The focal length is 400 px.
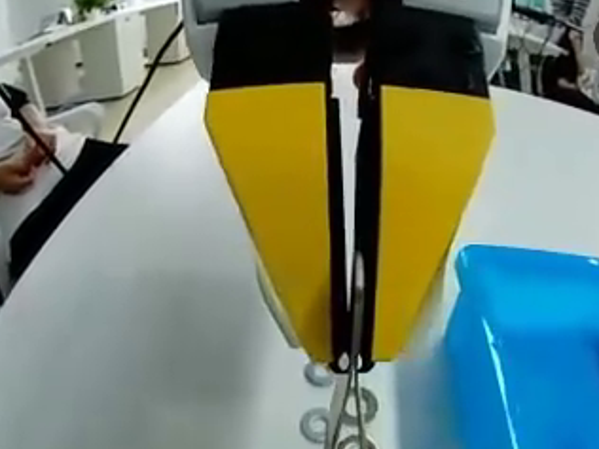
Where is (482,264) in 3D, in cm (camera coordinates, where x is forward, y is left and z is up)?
(16.4, -8.1, -1.6)

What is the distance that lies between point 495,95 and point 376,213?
0.624m

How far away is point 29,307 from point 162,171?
6.46 inches

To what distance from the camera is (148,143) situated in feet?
1.268

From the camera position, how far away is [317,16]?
72 mm

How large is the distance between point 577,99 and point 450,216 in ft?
7.302

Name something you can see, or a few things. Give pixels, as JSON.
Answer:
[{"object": "tweezers", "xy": [347, 431]}]

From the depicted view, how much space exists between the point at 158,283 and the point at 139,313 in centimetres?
2.4

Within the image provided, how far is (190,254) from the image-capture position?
0.242 metres

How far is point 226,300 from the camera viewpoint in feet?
0.692

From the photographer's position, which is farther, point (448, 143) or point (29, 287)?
point (29, 287)

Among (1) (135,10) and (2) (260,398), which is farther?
(1) (135,10)

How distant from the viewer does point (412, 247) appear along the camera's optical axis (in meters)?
0.061

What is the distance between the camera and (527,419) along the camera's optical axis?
0.143 metres

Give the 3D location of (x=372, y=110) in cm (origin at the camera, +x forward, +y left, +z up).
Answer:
(6.9, -1.2, 2.1)

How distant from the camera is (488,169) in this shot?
0.345 m

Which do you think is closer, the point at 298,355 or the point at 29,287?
the point at 298,355

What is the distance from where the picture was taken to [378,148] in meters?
0.064
